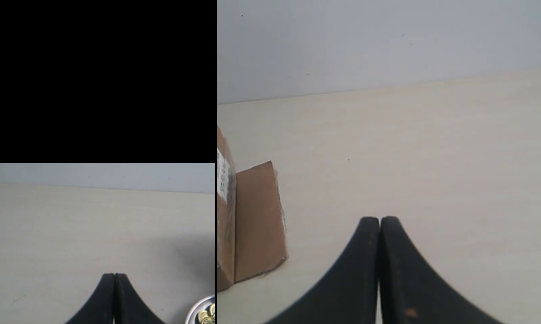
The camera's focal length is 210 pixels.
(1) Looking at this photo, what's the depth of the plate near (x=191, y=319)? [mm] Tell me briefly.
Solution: Roughly 281mm.
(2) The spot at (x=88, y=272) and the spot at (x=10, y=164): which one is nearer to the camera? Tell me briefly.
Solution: The spot at (x=88, y=272).
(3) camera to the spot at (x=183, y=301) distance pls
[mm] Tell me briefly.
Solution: 325mm or so.
